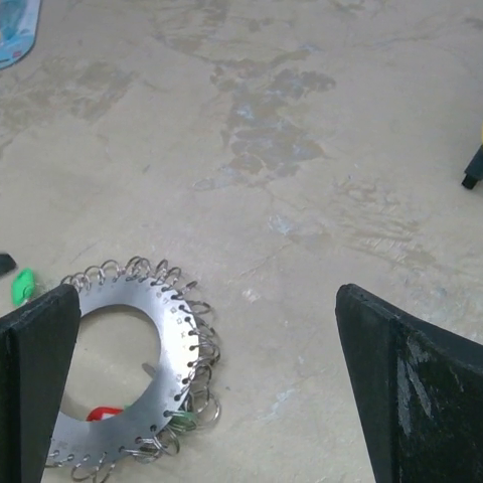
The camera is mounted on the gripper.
Does aligning the hand with the green key tag seen at (21, 287) involve moving right? Return a boolean.
Answer: false
Distance from the end of the fingers to the red key tag seen at (101, 413), please. [inches] Tell me briefly.
Answer: My estimate: 7.7 inches.
